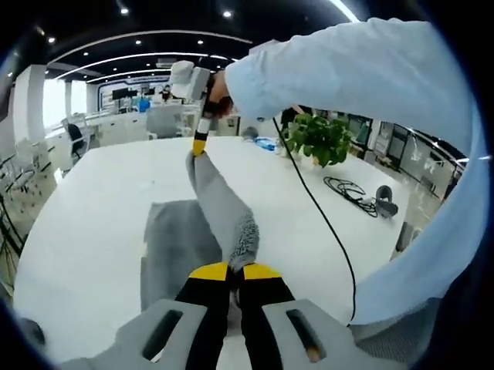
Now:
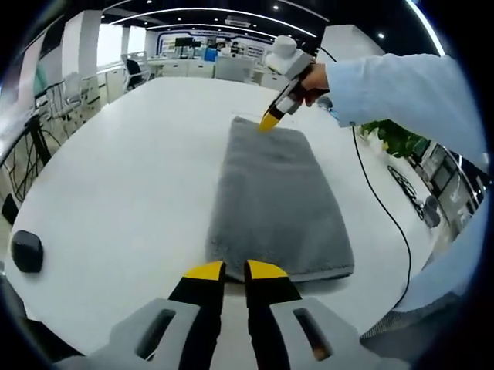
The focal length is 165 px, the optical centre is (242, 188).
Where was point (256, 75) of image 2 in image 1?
[188, 119]
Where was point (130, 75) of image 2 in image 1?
[72, 142]
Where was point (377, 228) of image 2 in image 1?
[296, 269]
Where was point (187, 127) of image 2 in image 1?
[108, 219]
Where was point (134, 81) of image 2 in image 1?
[77, 146]
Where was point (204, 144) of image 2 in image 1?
[120, 236]
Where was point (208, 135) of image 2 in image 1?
[123, 224]
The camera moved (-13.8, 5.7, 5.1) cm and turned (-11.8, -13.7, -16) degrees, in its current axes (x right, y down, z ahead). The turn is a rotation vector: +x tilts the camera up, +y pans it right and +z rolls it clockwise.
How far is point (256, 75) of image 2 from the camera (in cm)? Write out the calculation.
In image 1: (188, 119)
Lens distortion: too large to triangulate
Depth ~ 226.4 cm
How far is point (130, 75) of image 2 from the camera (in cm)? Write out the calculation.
In image 1: (72, 142)
Lens distortion: too large to triangulate
Depth ~ 134.7 cm
